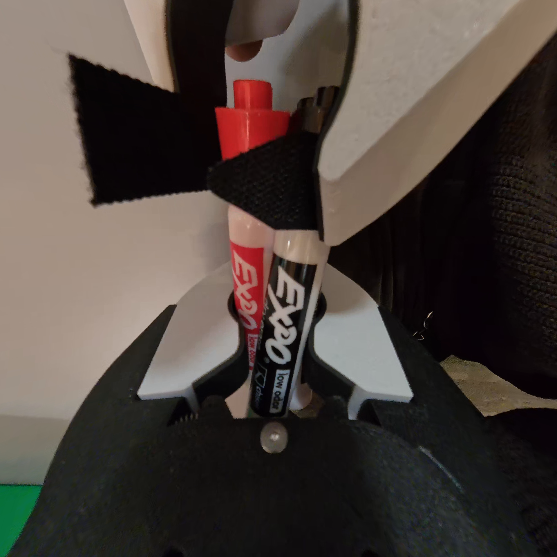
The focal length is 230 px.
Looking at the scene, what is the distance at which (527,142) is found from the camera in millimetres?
147

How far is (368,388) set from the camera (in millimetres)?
64

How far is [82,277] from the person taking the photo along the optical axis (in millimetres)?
153

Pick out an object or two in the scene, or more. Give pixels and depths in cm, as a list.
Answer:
- strapped markers [271, 301]: 7.4 cm

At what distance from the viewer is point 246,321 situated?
9.2 cm

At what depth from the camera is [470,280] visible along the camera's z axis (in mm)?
193

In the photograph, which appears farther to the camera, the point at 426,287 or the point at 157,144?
the point at 426,287

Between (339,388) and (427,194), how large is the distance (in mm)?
212

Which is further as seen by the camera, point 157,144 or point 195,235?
point 195,235

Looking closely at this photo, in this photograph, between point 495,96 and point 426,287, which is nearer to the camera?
point 495,96

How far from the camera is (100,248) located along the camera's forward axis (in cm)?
14.8

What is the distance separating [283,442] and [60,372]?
8.37 inches

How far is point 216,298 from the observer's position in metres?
0.097

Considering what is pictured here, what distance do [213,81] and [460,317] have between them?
10.16 inches

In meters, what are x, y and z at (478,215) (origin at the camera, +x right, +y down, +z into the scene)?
(0.147, -0.047, 0.171)

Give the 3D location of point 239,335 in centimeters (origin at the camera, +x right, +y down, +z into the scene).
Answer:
(-1.3, 1.9, 7.9)

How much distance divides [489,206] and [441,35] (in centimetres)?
18.3

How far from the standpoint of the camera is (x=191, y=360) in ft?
0.234
